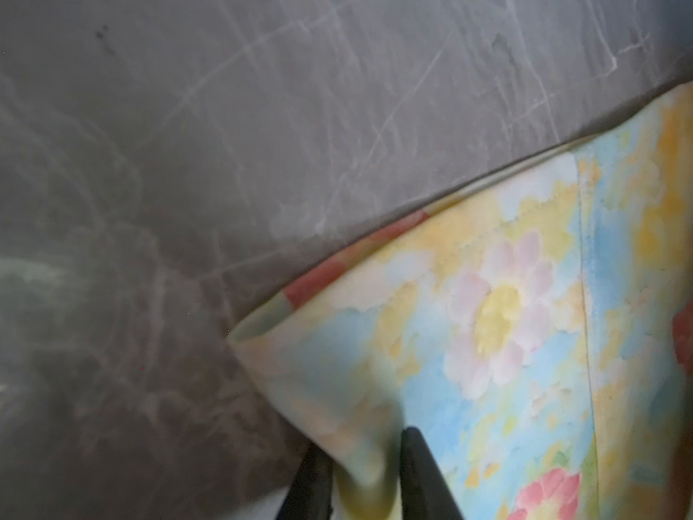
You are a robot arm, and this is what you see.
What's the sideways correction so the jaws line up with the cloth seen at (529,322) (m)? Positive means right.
0.055
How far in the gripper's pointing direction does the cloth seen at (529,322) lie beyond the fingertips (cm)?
3.7
